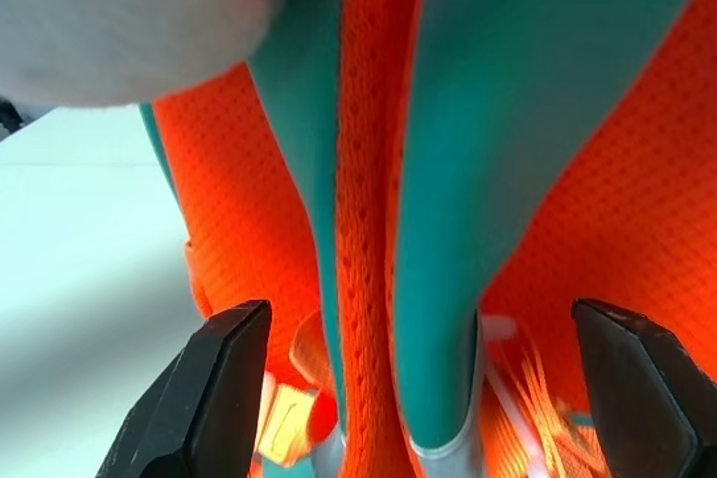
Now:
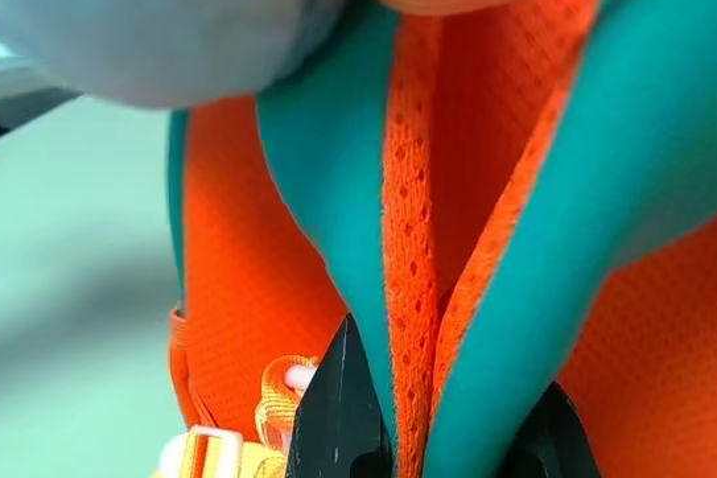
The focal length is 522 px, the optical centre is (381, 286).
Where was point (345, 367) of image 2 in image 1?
on the gripper
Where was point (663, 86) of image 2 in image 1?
out of view
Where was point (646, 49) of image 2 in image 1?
out of view
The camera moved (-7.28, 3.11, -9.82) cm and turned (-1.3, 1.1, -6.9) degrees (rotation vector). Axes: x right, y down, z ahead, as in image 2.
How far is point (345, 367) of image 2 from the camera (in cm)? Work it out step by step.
Match in image 1: it moves with the camera, so can't triangulate
Depth: about 9.5 cm
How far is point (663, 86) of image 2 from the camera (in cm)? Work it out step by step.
Match in image 1: out of view, so can't triangulate
Depth: about 6.5 cm
